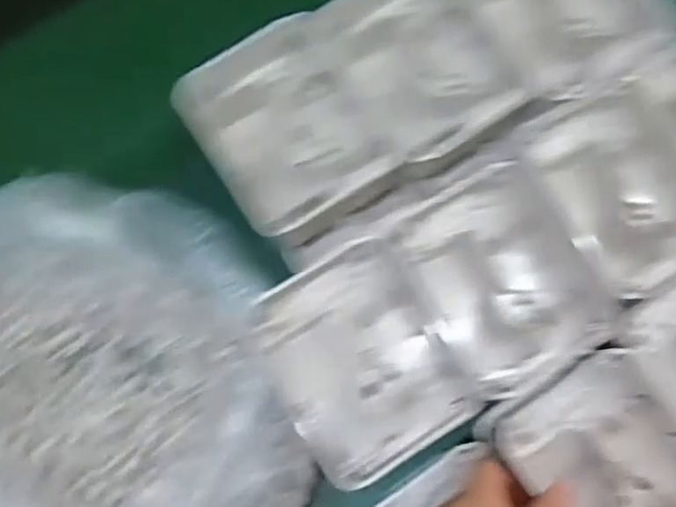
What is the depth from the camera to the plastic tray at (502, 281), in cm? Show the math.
Edges: (446, 188), (555, 369)
Physical size across the line of sight ≈ 13.3 cm
Size in pixels = √((555 - 446)² + (369 - 188)²) = 211 px
Focal length ≈ 710 px
Distance from the camera = focal length · physical size / size in pixels = 710 · 13.3 / 211 = 44.8 cm
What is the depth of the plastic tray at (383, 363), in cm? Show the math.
Edges: (300, 271), (413, 456)
Physical size across the line of sight ≈ 13.7 cm
Size in pixels = √((413 - 300)² + (456 - 271)²) = 217 px
Distance from the camera = focal length · physical size / size in pixels = 710 · 13.7 / 217 = 44.8 cm
